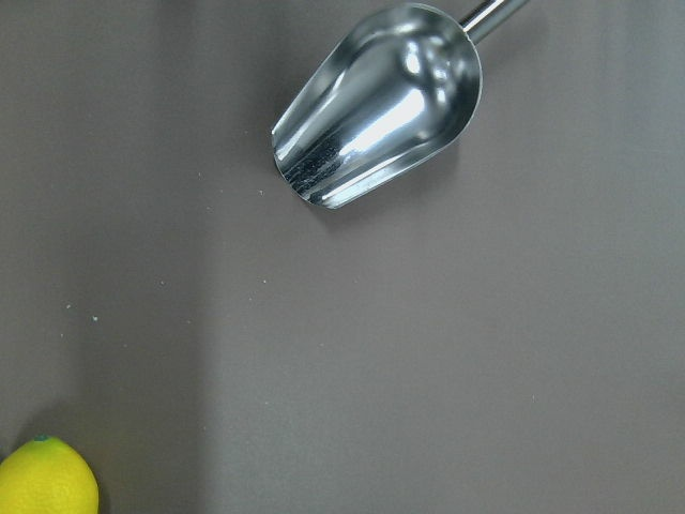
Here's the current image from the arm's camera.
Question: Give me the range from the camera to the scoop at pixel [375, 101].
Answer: 33 cm

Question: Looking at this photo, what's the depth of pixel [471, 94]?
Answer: 32 cm

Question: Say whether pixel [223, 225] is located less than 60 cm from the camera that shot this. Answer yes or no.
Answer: yes

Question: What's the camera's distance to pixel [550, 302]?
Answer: 37 cm

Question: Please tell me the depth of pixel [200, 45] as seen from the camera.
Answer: 34 cm

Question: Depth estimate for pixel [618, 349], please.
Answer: 37 cm

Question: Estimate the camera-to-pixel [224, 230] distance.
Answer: 34 cm

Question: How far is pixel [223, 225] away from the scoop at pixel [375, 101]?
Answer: 13 cm

